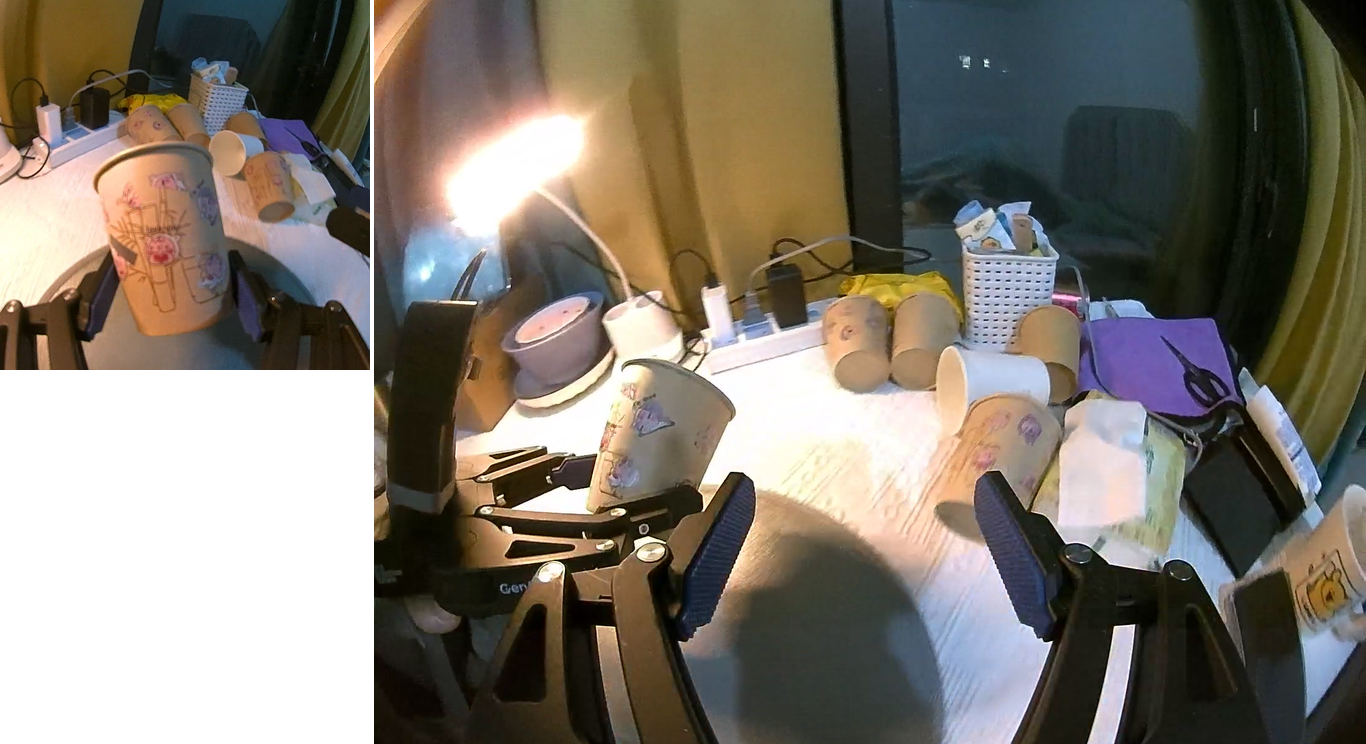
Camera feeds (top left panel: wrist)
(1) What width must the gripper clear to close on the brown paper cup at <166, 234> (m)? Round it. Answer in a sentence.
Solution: The estimated width of the brown paper cup at <166, 234> is 0.06 m.
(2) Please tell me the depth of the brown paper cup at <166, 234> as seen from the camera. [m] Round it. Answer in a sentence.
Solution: As far as I can tell, the brown paper cup at <166, 234> is 0.09 m from the camera.
